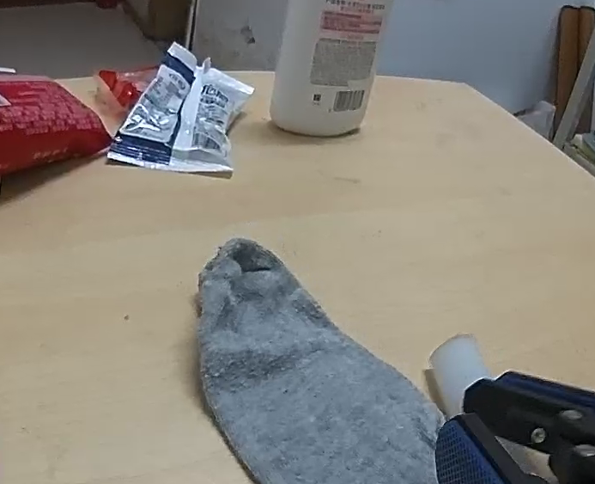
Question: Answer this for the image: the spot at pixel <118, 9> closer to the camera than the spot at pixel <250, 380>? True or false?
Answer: False

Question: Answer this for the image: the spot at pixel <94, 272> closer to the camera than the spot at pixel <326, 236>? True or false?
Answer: True

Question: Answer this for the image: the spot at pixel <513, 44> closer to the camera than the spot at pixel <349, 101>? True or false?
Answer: False

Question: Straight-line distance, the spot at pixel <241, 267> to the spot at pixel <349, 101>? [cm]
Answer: 20.8

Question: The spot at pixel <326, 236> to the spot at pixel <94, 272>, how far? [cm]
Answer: 12.4

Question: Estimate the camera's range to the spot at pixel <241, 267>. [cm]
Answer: 21.3

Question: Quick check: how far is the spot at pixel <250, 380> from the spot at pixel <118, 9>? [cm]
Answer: 375.3

